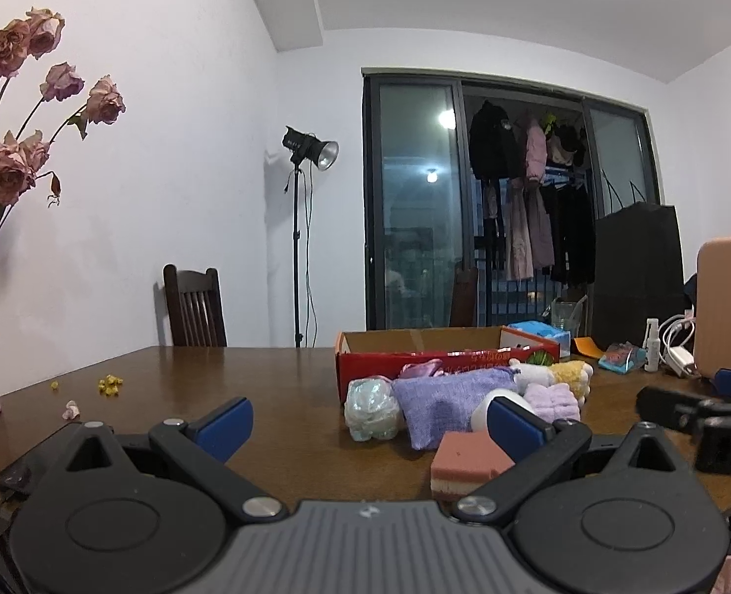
[request] How far back from the lens is the pink layered sponge near x=467, y=461? (in mm) A rough figure will do.
[reply] 246mm
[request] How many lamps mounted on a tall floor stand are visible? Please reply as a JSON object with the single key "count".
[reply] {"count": 1}
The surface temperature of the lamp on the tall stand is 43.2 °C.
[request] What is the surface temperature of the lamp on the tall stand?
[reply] The surface temperature of the lamp on the tall stand is 43.2 °C.
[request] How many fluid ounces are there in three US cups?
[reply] There are 24 US fluid ounces in three US cups.
[request] closest to cam between the lilac rolled towel near x=553, y=400 and the chair near x=196, y=306?
[reply] The lilac rolled towel
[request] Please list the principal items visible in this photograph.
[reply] The photograph shows a brown table bearing an open box, cloths and other small items, with flowers, a wooden chair, a lamp on a stand, a dark bag and hanging clothes around it, and a black gripper in the foreground.
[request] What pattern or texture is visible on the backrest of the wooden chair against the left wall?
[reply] The backrest has a series of vertical slats.
